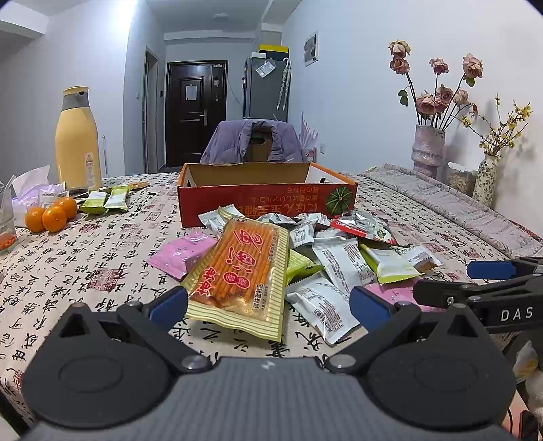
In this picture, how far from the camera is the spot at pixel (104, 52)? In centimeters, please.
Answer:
188.4 centimeters
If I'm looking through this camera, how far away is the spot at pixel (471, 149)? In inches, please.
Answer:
27.3 inches
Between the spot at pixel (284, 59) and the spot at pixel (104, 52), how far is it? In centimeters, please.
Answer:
227.3 centimeters
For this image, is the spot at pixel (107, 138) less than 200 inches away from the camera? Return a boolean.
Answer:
true
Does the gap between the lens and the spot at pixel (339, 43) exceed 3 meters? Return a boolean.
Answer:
false
